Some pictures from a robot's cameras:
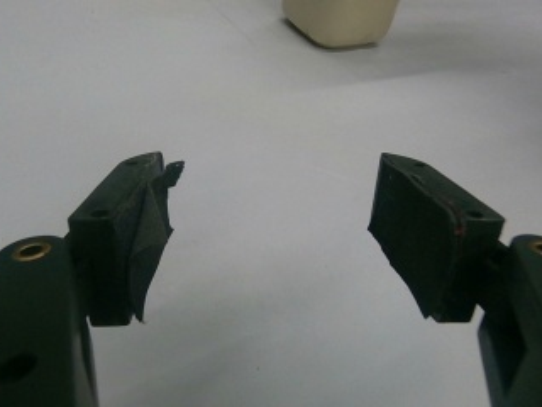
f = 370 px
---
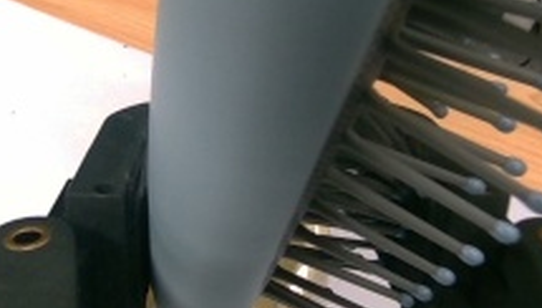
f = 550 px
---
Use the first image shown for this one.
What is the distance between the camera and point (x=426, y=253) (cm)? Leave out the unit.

8.8

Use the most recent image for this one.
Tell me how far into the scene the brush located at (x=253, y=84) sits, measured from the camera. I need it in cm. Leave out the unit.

5.6

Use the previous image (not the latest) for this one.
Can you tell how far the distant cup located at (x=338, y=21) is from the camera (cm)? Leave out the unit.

29.6

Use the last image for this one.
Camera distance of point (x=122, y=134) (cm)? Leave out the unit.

9.1

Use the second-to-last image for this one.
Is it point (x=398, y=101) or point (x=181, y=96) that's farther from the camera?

point (x=398, y=101)

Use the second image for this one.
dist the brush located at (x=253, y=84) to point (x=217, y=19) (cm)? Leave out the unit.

0.8

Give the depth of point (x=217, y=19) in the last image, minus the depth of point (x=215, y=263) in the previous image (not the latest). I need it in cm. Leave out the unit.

-10.3

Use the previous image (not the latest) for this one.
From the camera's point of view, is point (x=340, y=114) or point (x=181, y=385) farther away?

point (x=340, y=114)

